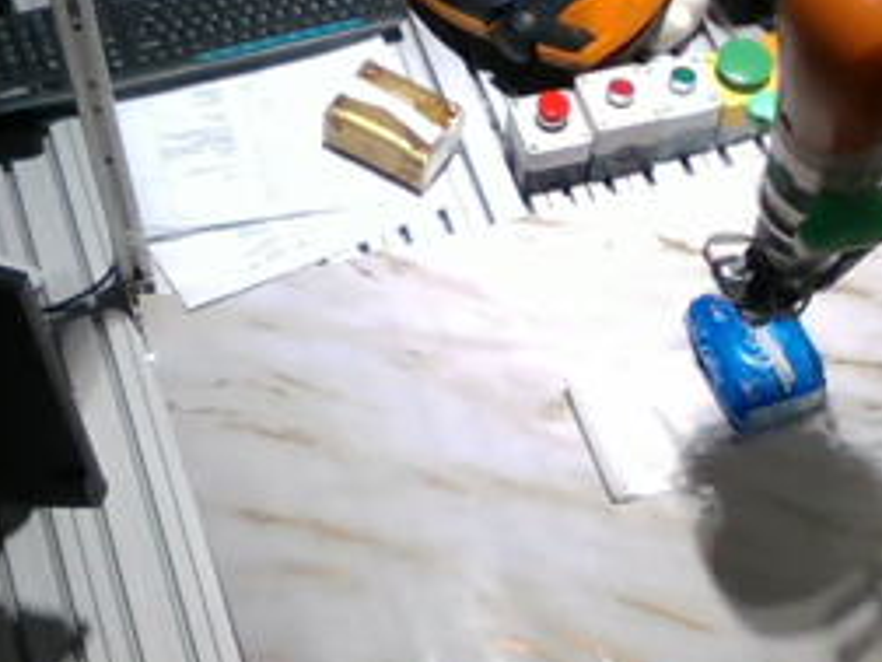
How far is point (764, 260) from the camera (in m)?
1.299
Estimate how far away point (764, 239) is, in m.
1.278
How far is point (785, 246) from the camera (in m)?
1.260
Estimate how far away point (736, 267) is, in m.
1.309
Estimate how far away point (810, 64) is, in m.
1.042
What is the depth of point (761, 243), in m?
1.287
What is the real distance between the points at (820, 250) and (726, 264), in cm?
9.0
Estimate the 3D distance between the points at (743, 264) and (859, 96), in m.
0.285
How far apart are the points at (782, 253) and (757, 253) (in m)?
0.039
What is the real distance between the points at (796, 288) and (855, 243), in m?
0.076
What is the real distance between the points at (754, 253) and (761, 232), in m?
0.029
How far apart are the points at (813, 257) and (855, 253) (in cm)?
8.7
